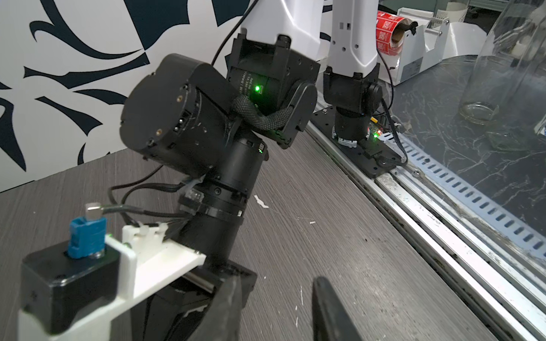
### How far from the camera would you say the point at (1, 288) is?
It's about 35.7 cm away.

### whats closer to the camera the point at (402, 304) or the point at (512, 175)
The point at (402, 304), by the look of it.

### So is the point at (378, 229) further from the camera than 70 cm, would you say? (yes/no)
no

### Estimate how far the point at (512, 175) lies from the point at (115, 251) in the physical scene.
About 52.9 cm apart.

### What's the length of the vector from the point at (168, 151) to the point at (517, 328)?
About 37.3 cm, straight-line.

